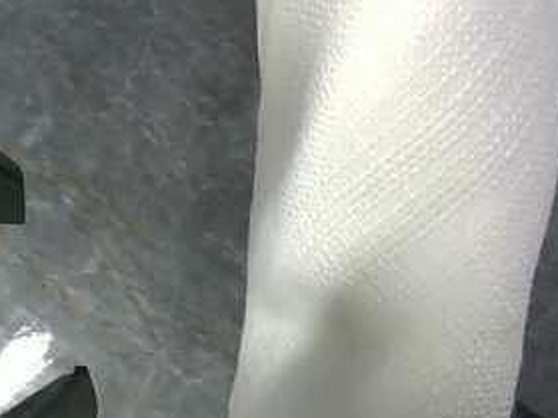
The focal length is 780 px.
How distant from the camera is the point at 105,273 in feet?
0.585

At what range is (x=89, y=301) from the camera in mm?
181

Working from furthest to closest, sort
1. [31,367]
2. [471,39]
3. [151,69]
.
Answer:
1. [31,367]
2. [151,69]
3. [471,39]

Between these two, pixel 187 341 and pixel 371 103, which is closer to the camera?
pixel 371 103

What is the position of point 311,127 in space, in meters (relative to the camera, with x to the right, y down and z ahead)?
(0.004, -0.011, 0.109)

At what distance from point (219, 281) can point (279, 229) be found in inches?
2.30

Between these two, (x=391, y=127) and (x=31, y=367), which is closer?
(x=391, y=127)

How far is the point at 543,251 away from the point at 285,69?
2.47 inches

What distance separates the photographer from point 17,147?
0.183m

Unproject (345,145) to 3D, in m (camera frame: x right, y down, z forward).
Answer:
(0.009, -0.008, 0.106)

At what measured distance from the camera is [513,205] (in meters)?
0.106

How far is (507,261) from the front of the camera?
0.349 ft

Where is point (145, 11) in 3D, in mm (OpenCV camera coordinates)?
(-28, -41, 167)

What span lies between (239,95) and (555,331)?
0.252 ft

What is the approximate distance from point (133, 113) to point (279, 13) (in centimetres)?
6.6

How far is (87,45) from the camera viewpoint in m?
0.173

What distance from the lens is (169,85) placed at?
0.548 ft

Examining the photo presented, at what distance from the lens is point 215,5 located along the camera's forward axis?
161mm

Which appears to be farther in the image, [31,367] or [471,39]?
[31,367]

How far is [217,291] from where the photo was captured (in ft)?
0.553

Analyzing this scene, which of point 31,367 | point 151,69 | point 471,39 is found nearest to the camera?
point 471,39

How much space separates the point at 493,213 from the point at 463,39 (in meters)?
0.023
